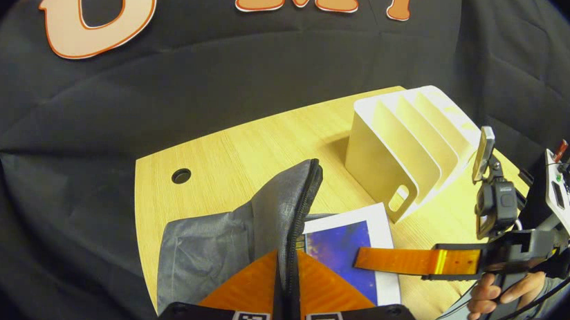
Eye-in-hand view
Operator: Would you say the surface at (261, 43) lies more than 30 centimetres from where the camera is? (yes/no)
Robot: yes
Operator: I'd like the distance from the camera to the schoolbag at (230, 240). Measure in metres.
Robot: It's roughly 0.396 metres from the lens.
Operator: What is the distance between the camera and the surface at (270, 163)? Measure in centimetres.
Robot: 59.0 centimetres from the camera.
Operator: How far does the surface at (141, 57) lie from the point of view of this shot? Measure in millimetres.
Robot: It's roughly 386 millimetres from the lens.
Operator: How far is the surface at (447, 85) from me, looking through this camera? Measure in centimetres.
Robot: Maybe 113.2 centimetres.
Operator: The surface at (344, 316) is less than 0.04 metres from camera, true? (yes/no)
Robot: no
